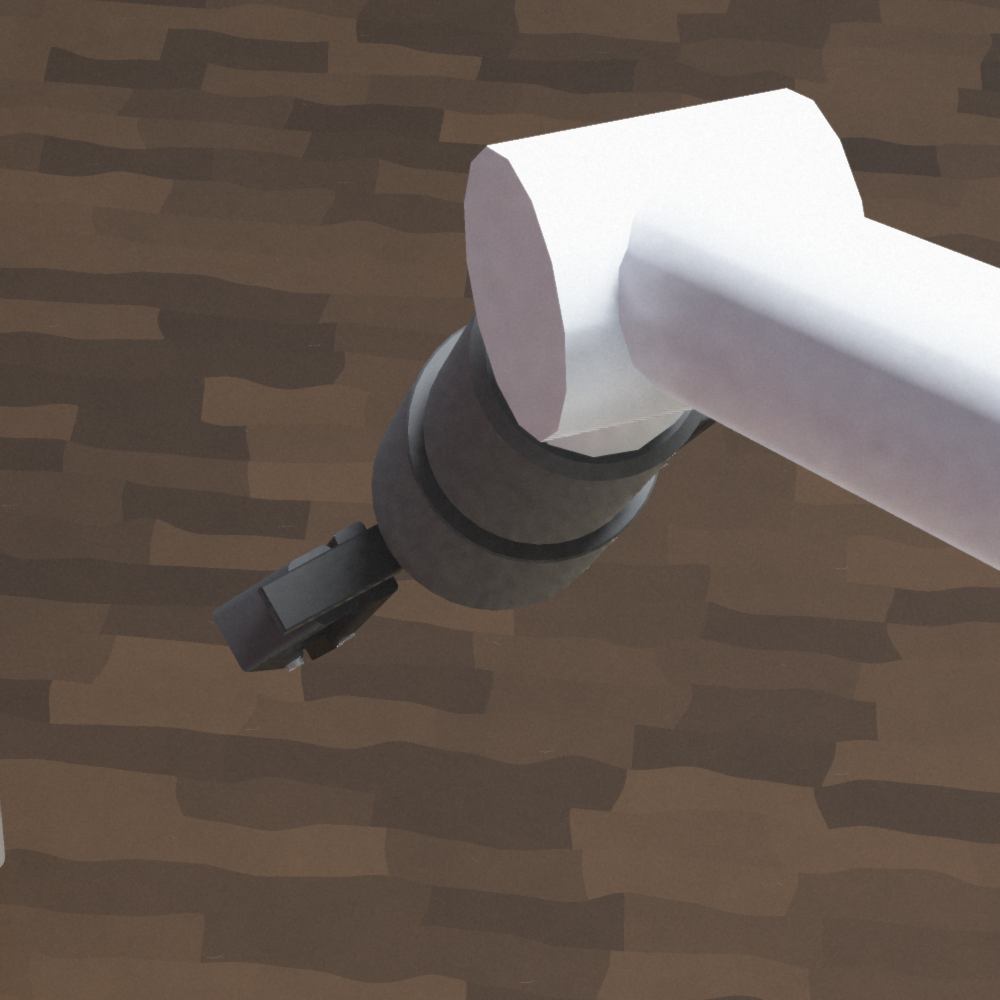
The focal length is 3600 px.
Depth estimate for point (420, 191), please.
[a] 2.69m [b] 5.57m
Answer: [a]
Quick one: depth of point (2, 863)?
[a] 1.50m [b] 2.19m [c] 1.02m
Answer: [b]
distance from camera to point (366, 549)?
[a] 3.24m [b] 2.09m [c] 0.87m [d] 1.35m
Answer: [c]
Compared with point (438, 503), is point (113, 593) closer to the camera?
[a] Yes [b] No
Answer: [b]
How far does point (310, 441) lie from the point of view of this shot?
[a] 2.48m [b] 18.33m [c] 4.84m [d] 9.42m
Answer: [a]
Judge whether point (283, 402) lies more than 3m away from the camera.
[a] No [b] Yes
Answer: [a]
